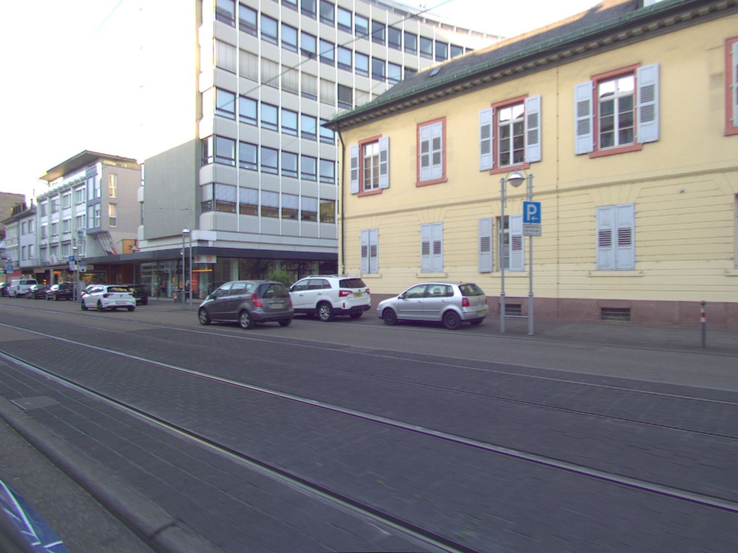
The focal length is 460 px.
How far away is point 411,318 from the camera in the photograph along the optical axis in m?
14.9

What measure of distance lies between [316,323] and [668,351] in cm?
1134

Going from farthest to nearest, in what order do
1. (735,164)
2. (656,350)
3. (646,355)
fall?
(735,164) > (656,350) > (646,355)

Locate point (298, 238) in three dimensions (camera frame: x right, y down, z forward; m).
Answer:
(-5.50, -2.91, 36.22)

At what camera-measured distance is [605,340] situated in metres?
11.0

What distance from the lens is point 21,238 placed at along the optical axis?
6539cm

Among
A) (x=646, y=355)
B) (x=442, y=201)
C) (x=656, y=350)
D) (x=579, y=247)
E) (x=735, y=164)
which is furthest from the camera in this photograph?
(x=442, y=201)

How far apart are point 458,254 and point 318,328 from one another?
6.34m

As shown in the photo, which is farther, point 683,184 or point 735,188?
point 683,184

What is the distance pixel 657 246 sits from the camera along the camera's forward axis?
44.3 ft

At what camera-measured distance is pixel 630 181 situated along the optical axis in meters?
14.0

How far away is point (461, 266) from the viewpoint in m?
18.1

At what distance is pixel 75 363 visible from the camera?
27.2 ft

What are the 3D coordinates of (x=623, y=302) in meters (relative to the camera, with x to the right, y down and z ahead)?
(7.92, 0.78, 14.11)

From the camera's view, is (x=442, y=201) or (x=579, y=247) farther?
(x=442, y=201)

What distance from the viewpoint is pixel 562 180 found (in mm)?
15387

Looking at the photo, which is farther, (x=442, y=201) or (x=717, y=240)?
(x=442, y=201)

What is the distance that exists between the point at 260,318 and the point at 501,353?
7823 mm

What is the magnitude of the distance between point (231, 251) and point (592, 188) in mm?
22865

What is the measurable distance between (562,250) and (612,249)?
1.56 m

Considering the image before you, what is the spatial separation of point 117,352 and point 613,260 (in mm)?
13852

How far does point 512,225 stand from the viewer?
20.5m

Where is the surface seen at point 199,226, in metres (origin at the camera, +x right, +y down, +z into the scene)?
(-11.90, -3.46, 32.58)
